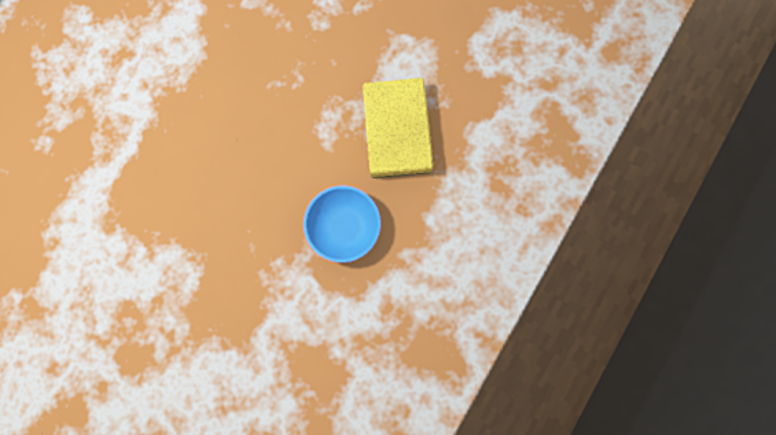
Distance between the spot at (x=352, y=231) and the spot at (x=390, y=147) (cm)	11
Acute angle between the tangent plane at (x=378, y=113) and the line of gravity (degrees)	90
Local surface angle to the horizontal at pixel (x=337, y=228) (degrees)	0
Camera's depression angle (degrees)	81
